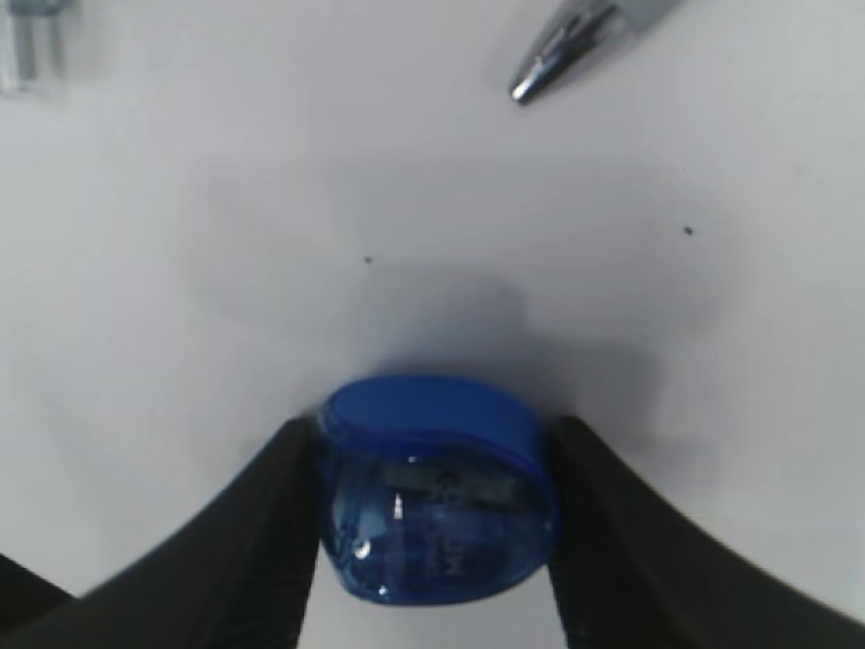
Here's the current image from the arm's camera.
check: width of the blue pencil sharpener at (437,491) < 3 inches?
yes
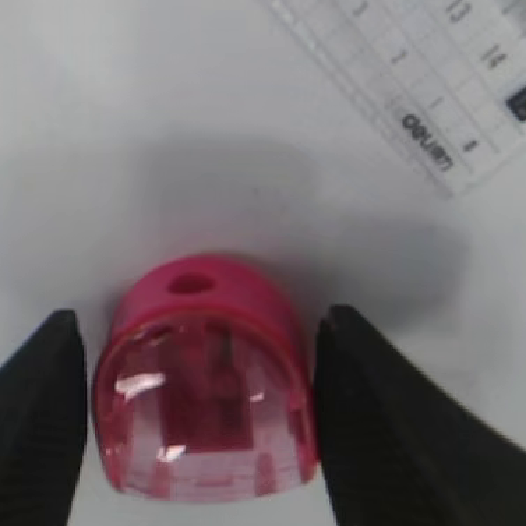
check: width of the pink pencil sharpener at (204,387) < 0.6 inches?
no
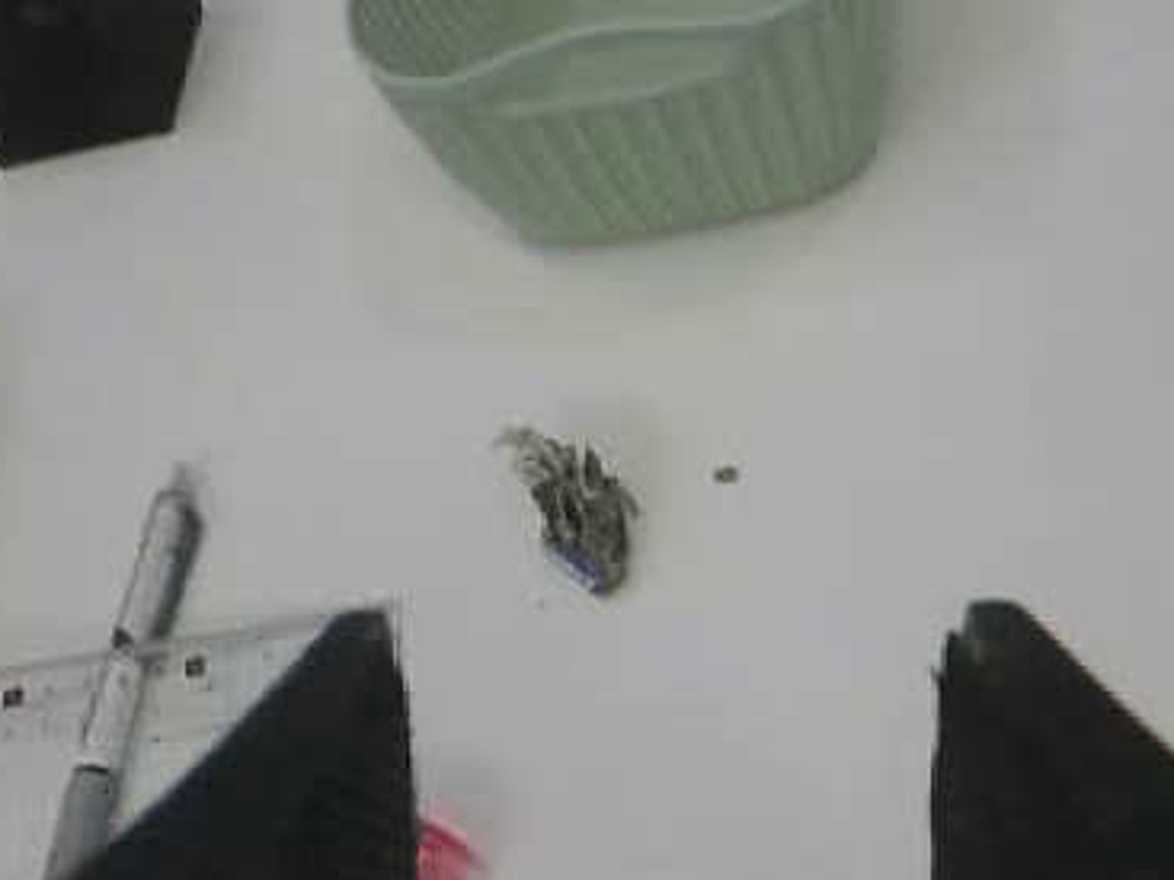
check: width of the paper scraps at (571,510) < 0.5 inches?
no
